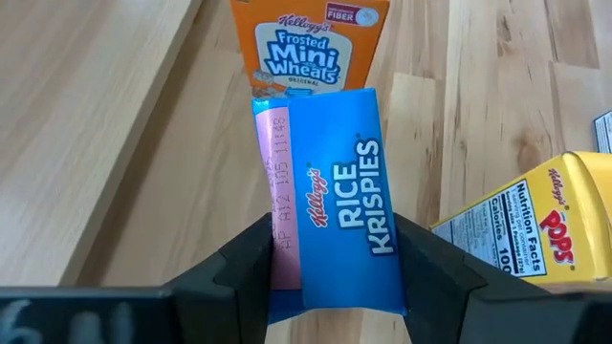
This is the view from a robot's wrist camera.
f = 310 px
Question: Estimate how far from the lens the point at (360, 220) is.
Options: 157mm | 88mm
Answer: 88mm

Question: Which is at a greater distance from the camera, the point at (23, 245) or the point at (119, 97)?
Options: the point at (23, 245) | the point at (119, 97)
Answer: the point at (119, 97)

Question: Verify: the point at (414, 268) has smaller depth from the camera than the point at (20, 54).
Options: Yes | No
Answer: Yes

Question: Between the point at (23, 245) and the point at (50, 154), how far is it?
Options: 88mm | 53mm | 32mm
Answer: 53mm

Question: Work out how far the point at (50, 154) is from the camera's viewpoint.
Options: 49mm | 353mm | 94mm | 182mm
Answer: 182mm

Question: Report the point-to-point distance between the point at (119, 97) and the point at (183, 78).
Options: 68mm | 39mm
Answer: 68mm

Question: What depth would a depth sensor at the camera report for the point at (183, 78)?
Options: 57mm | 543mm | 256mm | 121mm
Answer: 256mm

